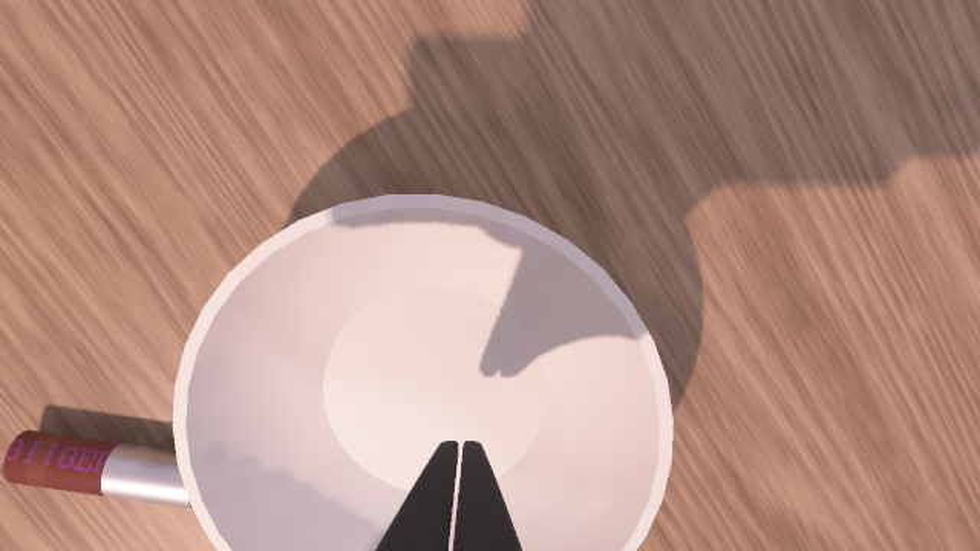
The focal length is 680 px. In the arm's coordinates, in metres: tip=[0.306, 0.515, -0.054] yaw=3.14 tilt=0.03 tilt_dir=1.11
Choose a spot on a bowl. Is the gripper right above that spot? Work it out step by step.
Bowl: at (414, 368)
Spot straight below the gripper: (465, 412)
Offset right in the picture ~ -0.014 m
Offset up in the picture ~ 0.013 m
Picture right, in the arm's axes = (cos(yaw), sin(yaw)) = (cos(3.14), sin(3.14)) = (-1.000, 0.002)
Picture up, in the arm's axes = (-sin(yaw), cos(yaw)) = (-0.002, -1.000)
Move = offset right * picture right + offset up * picture up = -0.014 * (-1.000, 0.002) + 0.013 * (-0.002, -1.000) = (0.014, -0.013) m
Target = tip + move = (0.306, 0.515) + (0.014, -0.013) = (0.320, 0.502) m
Distance to move = sqrt(0.014**2 + (-0.013)**2) = 0.019 m
Lined up (within 0.02 m)? 0.019 < 0.02, so yes
